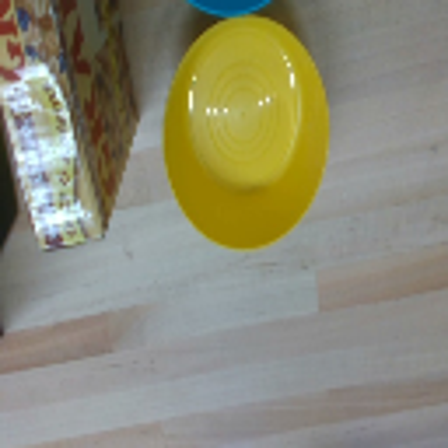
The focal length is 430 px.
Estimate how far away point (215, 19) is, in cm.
30.6
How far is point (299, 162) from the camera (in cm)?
33.0
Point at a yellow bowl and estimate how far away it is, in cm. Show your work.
Pixel: (246, 120)
Endpoints: (166, 133), (327, 133)
Size in pixels = 327 - 166 = 161 px
Actual size ≈ 11.5 cm
Distance from the camera = focal length * actual size / size in pixels = 430 * 11.5 / 161 = 30.7 cm
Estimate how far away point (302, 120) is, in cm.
32.6
